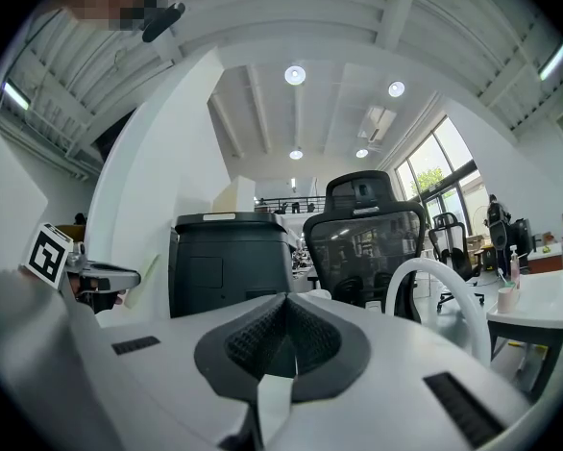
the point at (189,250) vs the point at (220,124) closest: The point at (189,250).
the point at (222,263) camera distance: 549 millimeters.
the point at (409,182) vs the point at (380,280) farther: The point at (409,182).
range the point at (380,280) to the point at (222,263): 665 millimeters.
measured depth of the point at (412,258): 470 millimeters.
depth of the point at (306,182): 7135 millimeters.
